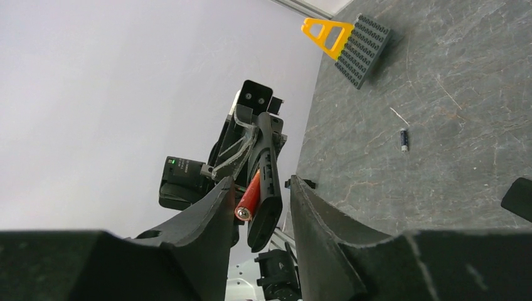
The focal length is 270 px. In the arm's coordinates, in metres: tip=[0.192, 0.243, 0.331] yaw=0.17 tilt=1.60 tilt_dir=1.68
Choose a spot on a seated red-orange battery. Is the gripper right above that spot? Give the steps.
Seated red-orange battery: pixel (244, 210)
Where the gripper would land: (267, 183)
Gap right in the image ≈ -0.014 m
Gap up in the image ≈ -0.011 m
Image right, in the arm's axes = (cos(yaw), sin(yaw)) = (cos(0.17), sin(0.17)) = (0.986, 0.169)
Image up, in the arm's axes = (-sin(yaw), cos(yaw)) = (-0.169, 0.986)
Move = gap right × image right + gap up × image up = -0.014 × (0.986, 0.169) + (-0.011) × (-0.169, 0.986) = (-0.012, -0.013) m
Goal = tip + move = (0.192, 0.243) + (-0.012, -0.013) = (0.180, 0.230) m
Distance to move = √((-0.012)² + (-0.013)²) = 0.018 m
Lined up (within 0.02 m)? 0.018 < 0.02, so yes
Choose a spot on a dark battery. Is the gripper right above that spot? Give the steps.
Dark battery: pixel (403, 130)
Where the gripper would land: (267, 183)
Gap right in the image ≈ -0.085 m (measured parallel to the ground, though from here the point appears right of the landing spot)
Gap up in the image ≈ 0.260 m
Image right, in the arm's axes = (cos(yaw), sin(yaw)) = (cos(0.17), sin(0.17)) = (0.986, 0.169)
Image up, in the arm's axes = (-sin(yaw), cos(yaw)) = (-0.169, 0.986)
Move = gap right × image right + gap up × image up = -0.085 × (0.986, 0.169) + 0.260 × (-0.169, 0.986) = (-0.128, 0.242) m
Goal = tip + move = (0.192, 0.243) + (-0.128, 0.242) = (0.064, 0.485) m
Distance to move = √((-0.128)² + 0.242²) = 0.274 m
Lined up (within 0.02 m)? 0.274 ≥ 0.02, so no
